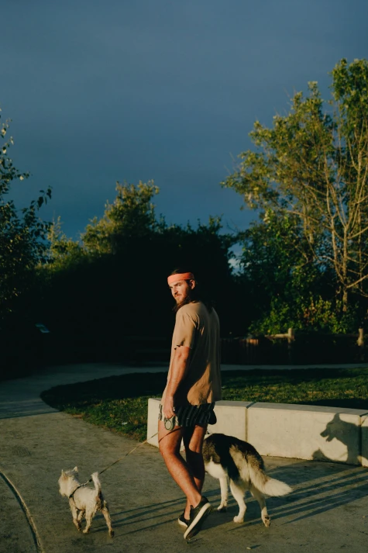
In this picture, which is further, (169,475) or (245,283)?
(245,283)

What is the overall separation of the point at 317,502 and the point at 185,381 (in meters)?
1.74

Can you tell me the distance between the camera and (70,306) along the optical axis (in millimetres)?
23601

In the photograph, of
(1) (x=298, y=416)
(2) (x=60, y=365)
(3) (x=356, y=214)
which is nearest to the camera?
(1) (x=298, y=416)

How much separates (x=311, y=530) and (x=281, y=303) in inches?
763

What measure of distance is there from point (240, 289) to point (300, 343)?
692cm

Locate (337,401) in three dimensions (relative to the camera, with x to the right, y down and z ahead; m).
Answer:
(2.35, 1.91, 9.11)

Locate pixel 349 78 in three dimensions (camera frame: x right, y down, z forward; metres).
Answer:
(6.63, -7.93, 23.82)

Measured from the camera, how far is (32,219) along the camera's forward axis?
560 inches

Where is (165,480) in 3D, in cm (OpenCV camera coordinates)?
(-18, 197, 575)

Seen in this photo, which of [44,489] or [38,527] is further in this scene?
[44,489]

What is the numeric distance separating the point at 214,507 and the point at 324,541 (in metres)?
1.10

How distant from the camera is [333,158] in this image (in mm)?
25138

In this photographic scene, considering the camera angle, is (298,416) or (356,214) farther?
(356,214)

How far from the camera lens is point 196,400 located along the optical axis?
435cm

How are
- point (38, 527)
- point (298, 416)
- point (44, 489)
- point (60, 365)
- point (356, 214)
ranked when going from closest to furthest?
1. point (38, 527)
2. point (44, 489)
3. point (298, 416)
4. point (60, 365)
5. point (356, 214)

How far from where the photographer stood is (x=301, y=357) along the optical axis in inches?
828

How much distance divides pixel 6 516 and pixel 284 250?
808 inches

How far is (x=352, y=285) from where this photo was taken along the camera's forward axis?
23414 millimetres

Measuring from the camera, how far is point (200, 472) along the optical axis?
4516 millimetres

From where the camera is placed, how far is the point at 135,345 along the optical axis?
2286cm

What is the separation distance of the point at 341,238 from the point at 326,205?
1.66 meters

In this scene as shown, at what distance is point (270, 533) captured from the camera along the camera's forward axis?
436cm
